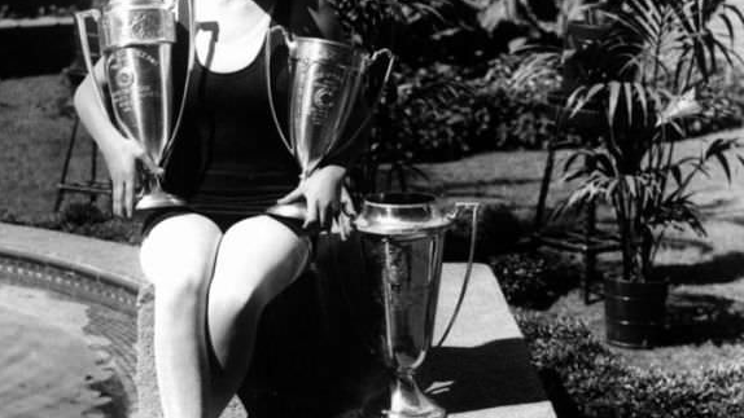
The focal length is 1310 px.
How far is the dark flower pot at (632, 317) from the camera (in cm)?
581.2
